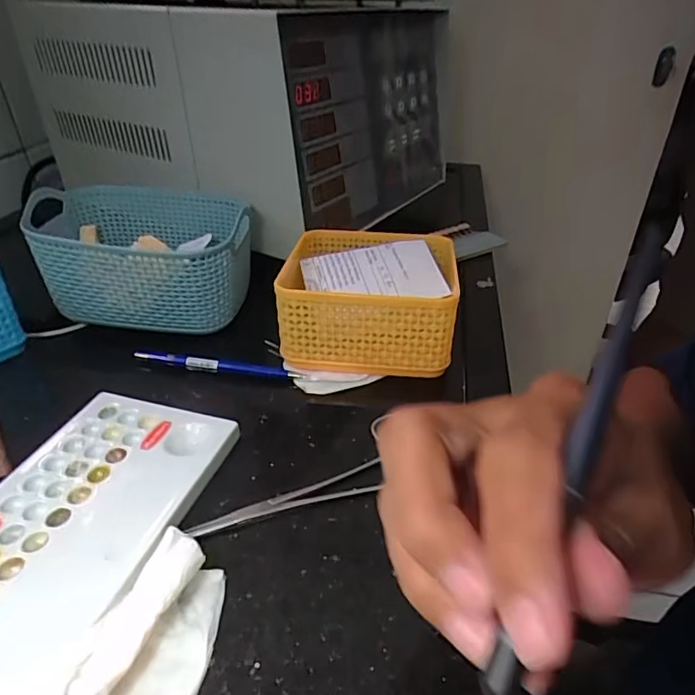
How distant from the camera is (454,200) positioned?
2.863 ft

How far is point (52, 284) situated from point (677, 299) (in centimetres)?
123.7

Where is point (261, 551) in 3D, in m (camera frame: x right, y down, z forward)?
(-0.041, 0.096, 0.235)

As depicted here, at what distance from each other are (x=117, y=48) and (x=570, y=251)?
3.030 feet

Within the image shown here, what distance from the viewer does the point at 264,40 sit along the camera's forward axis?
15.97 inches

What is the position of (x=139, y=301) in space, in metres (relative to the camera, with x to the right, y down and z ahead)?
(-0.161, -0.035, 0.396)

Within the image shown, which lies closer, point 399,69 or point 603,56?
point 399,69

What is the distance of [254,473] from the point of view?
0.274 meters

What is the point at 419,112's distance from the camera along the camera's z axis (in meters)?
0.611

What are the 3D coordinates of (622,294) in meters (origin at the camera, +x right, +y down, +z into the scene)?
(0.663, -0.127, 1.196)

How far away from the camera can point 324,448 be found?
290mm

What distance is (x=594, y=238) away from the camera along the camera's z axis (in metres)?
1.077

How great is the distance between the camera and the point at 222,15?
394 millimetres

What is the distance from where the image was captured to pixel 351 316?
0.347 metres

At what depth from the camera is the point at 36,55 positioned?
1.759ft

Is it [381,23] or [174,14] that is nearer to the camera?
[174,14]

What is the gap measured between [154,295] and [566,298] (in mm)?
1000

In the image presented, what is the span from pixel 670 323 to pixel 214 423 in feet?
3.927

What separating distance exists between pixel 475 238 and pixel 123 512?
0.460 m

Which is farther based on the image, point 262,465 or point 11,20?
point 11,20

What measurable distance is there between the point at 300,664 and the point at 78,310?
13.03 inches

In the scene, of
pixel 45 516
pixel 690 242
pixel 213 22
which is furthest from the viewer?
pixel 690 242

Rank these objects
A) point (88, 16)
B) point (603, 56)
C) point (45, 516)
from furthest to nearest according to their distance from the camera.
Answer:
point (603, 56)
point (88, 16)
point (45, 516)
